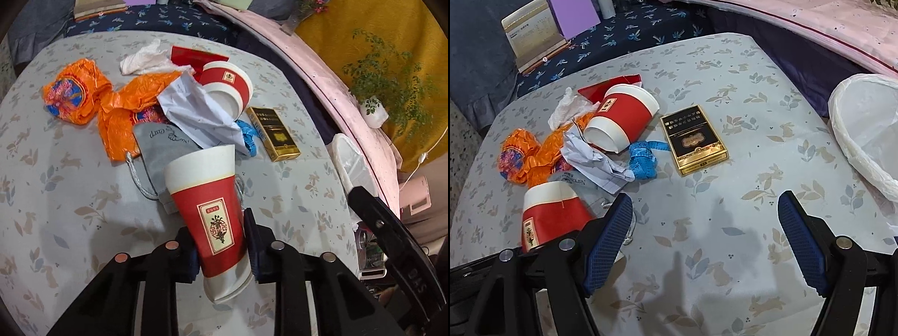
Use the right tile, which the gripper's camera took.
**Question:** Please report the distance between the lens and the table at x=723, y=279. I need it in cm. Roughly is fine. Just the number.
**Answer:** 17

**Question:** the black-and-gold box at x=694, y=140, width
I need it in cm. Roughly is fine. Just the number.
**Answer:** 5

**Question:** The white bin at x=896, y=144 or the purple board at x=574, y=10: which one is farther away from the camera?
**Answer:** purple board

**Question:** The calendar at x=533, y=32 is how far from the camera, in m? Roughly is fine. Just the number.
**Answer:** 0.66

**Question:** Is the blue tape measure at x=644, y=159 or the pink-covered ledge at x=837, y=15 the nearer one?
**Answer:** blue tape measure

